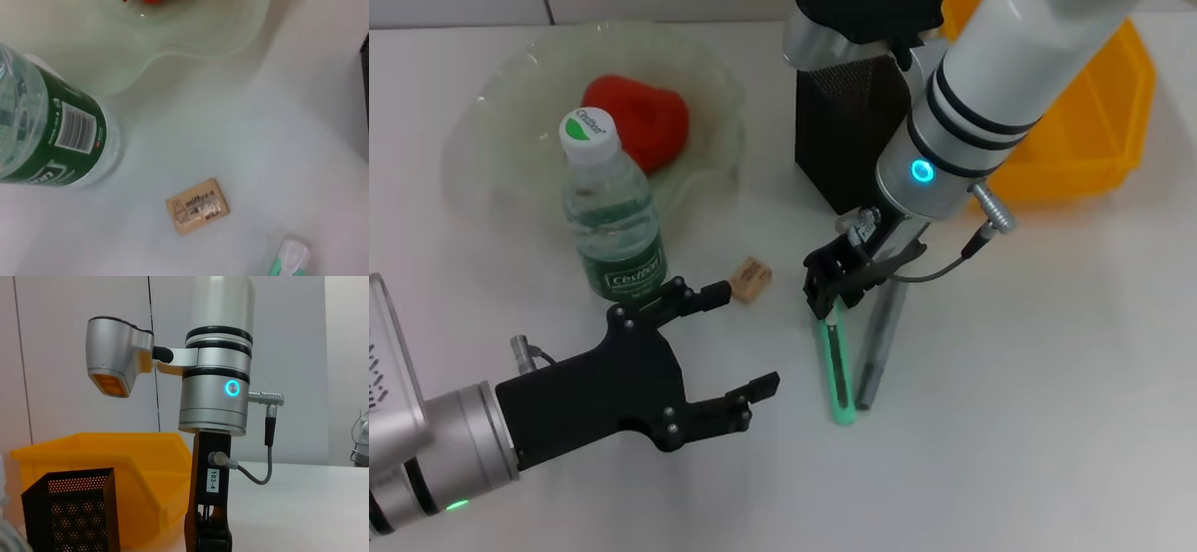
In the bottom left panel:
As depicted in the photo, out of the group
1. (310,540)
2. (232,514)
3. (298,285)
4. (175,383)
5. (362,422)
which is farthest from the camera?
(362,422)

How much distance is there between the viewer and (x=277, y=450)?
31.35 inches

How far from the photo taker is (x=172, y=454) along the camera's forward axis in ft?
1.684

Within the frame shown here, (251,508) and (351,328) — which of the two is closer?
(251,508)

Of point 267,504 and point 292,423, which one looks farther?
point 292,423

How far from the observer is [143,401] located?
0.836m

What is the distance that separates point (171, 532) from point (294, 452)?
0.425 meters

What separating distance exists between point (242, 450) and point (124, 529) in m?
0.463

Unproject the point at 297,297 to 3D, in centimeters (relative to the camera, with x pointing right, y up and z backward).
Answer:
(24.5, 25.2, -74.8)

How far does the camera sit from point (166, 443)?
0.514m

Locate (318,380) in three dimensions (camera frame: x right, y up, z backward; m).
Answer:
(0.294, 0.076, -0.755)

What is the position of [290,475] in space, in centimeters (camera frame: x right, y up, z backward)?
(21.0, -11.4, -67.5)

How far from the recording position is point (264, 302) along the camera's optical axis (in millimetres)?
768

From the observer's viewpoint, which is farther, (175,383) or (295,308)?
(175,383)

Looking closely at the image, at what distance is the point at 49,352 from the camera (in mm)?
573

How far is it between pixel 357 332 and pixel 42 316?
2.070m

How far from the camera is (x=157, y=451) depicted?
1.711 ft

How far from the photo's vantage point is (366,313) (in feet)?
6.959

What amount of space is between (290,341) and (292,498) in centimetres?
36.2

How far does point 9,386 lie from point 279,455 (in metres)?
0.566

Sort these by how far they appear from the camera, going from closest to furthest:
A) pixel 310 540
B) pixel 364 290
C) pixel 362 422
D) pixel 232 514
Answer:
1. pixel 310 540
2. pixel 232 514
3. pixel 362 422
4. pixel 364 290

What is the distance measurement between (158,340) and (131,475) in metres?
0.536

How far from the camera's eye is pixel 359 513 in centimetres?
48.5
